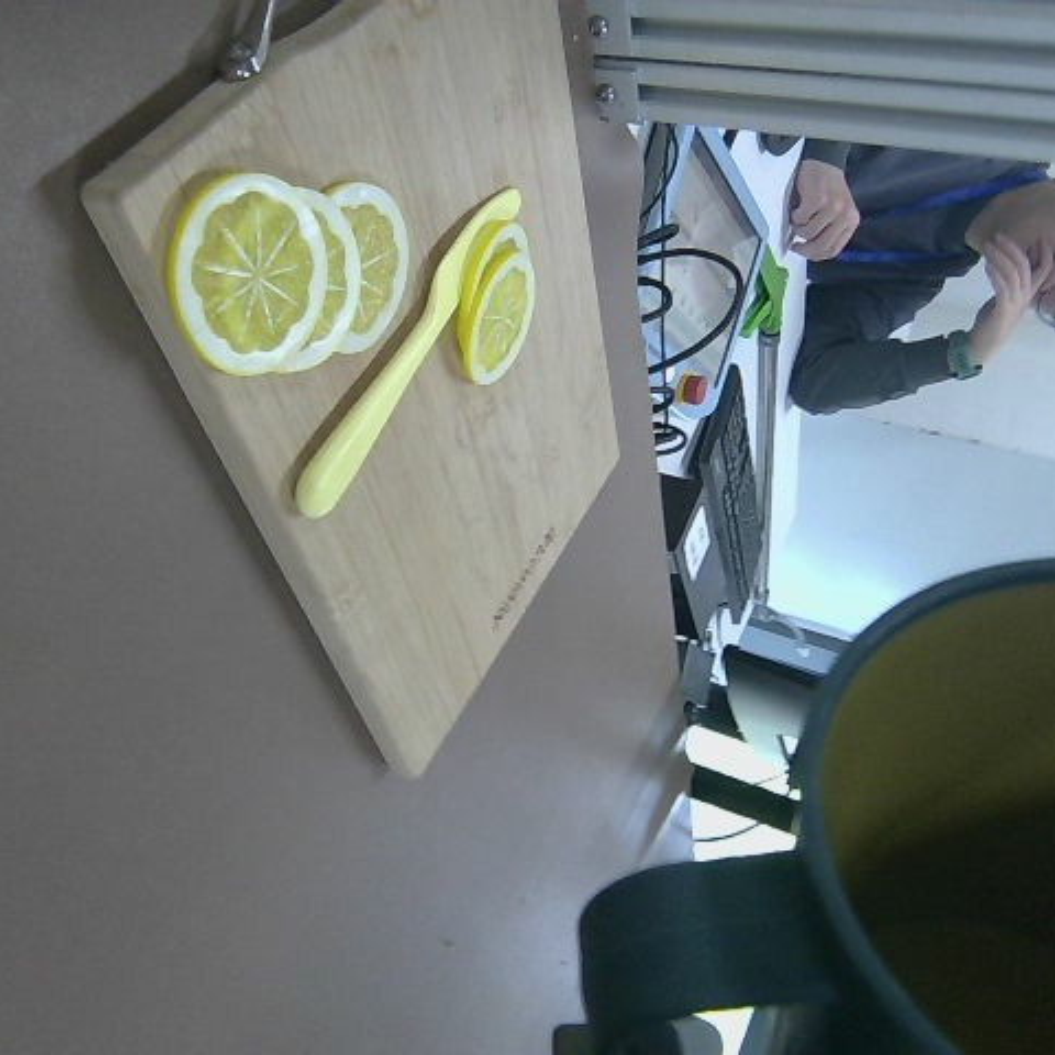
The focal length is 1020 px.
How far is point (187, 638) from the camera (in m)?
0.354
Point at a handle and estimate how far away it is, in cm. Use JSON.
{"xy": [682, 939], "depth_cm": 11.8}
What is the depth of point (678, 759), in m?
1.066
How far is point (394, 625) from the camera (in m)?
0.444
